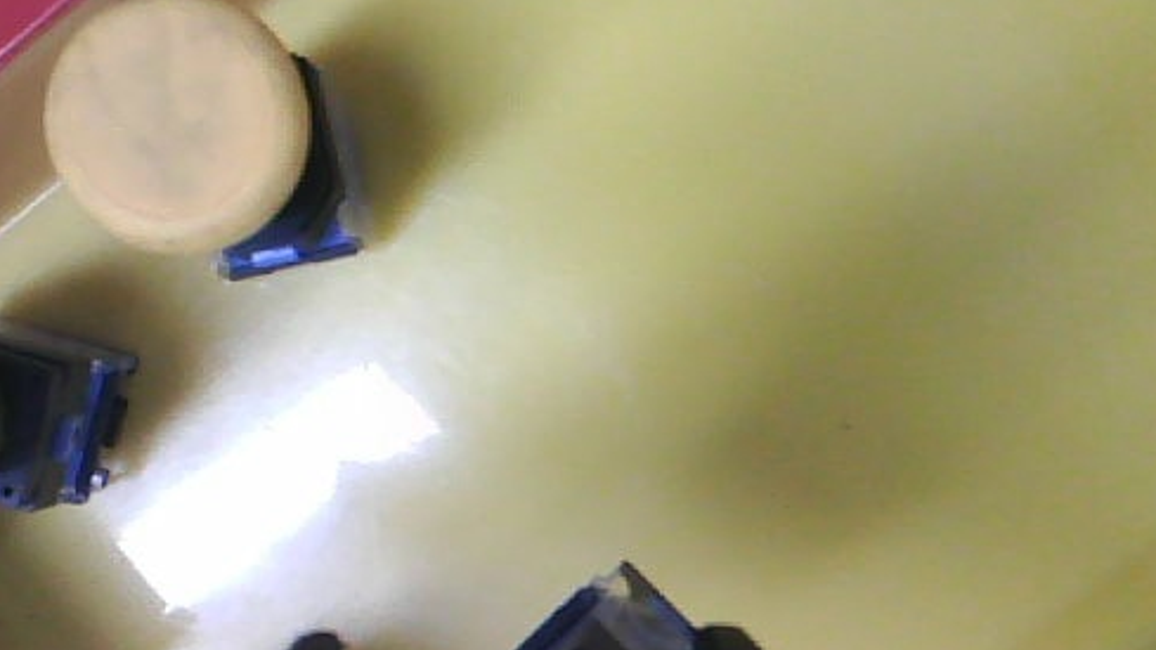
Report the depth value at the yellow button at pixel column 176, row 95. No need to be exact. 17 centimetres
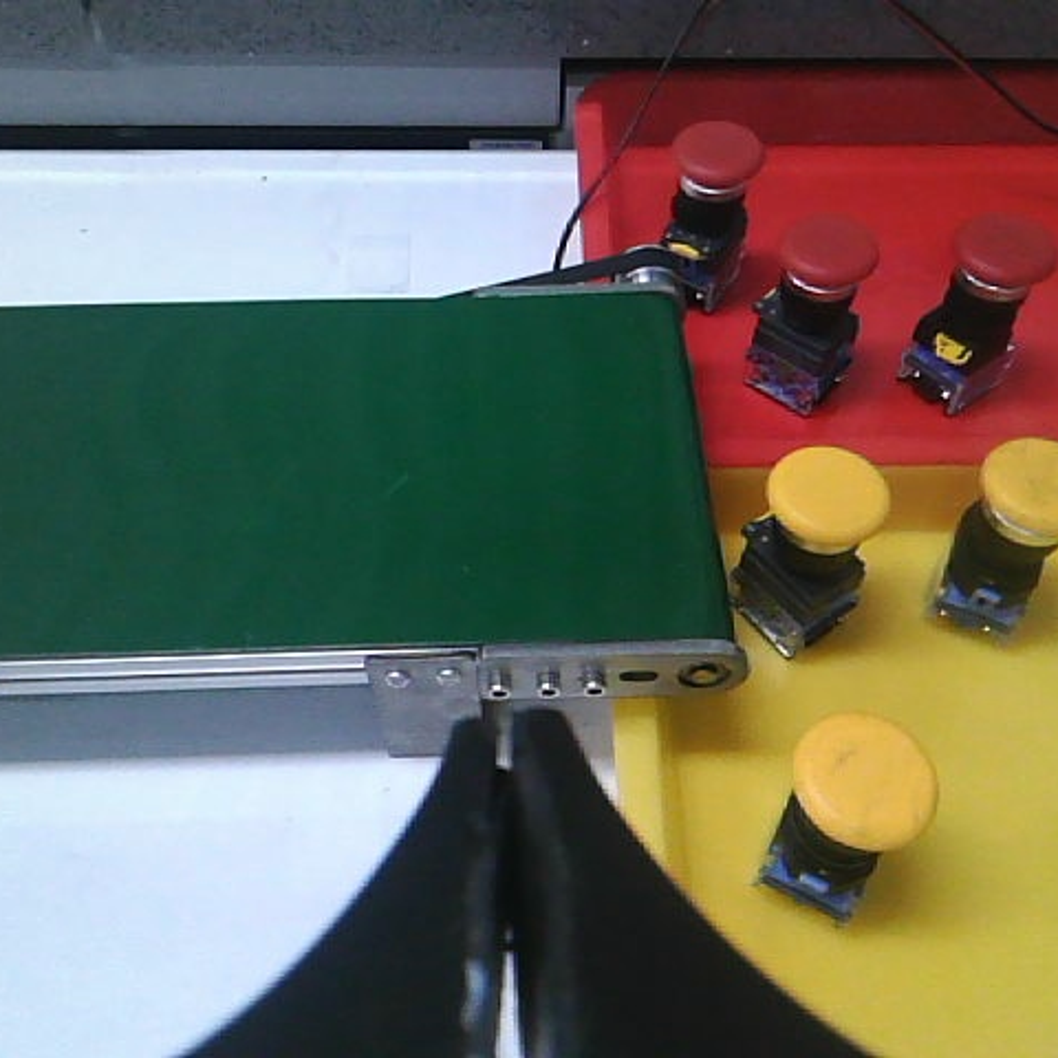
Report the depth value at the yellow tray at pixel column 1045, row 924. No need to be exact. 34 centimetres
